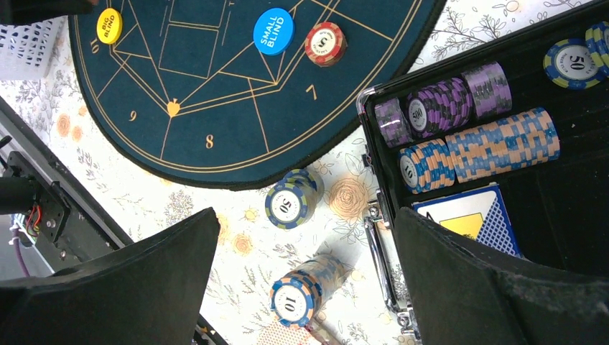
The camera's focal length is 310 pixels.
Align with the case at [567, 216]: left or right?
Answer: right
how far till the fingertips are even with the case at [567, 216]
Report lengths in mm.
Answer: 42 millimeters
